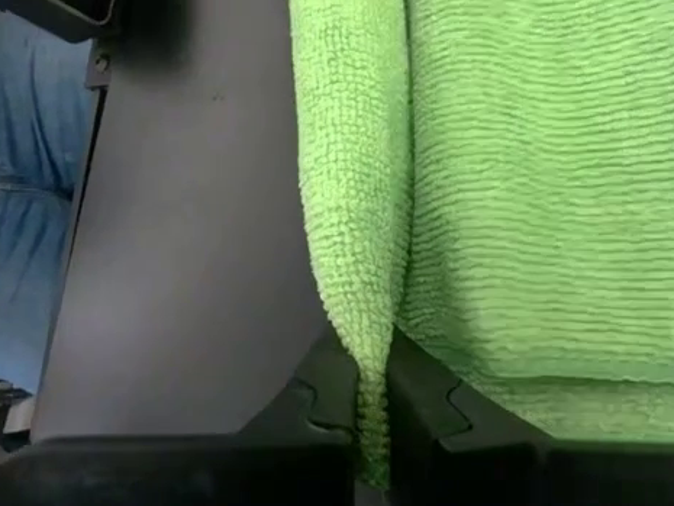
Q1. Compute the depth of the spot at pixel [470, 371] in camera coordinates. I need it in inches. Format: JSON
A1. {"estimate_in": 4.1}

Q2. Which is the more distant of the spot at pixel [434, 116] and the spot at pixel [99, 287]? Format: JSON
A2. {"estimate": "spot at pixel [99, 287]"}

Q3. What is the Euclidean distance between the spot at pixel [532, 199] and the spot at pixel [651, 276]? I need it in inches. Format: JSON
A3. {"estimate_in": 1.1}

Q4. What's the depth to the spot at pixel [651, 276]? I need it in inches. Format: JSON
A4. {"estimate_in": 3.9}

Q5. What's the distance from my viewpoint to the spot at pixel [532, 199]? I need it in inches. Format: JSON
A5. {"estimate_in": 4.2}

